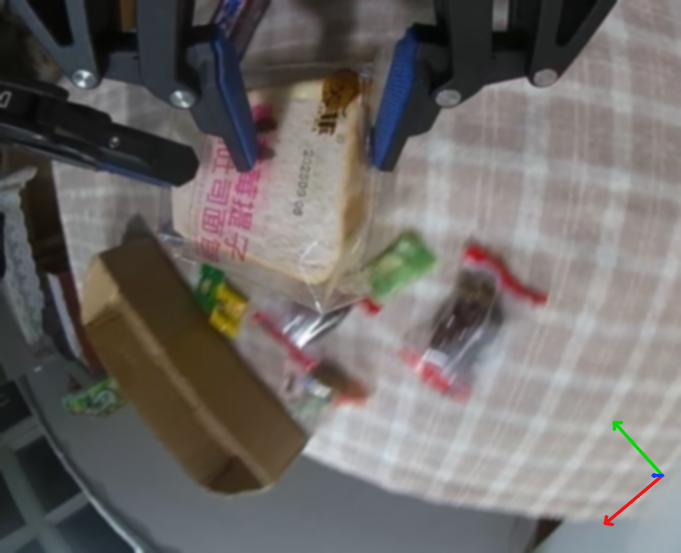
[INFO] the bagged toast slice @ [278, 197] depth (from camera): 11.7 cm
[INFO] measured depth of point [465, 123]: 14.8 cm
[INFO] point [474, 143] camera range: 15.0 cm
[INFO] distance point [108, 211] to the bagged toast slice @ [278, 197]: 32.5 cm
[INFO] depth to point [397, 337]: 21.1 cm
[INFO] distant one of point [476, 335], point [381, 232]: point [381, 232]
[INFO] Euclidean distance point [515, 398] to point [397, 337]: 9.1 cm
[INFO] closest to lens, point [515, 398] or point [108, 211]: point [515, 398]
